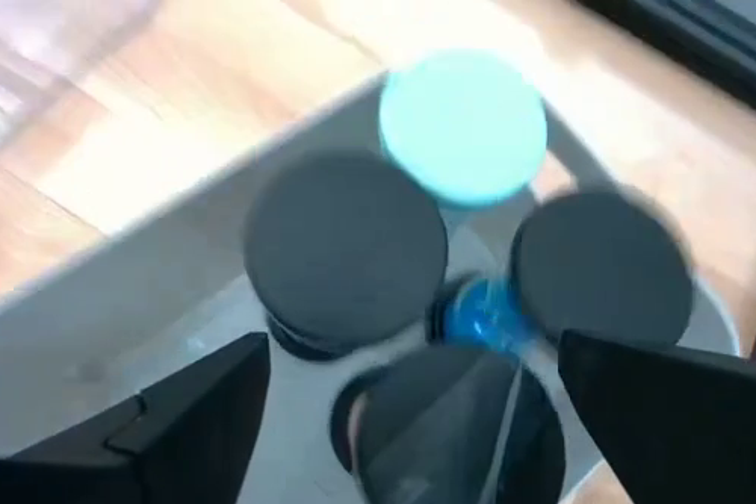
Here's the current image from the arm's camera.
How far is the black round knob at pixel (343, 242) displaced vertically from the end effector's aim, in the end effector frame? 2.3cm up.
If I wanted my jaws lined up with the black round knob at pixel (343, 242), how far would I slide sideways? 1.7cm to the left.
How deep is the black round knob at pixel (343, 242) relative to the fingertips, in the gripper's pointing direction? 1.0cm.
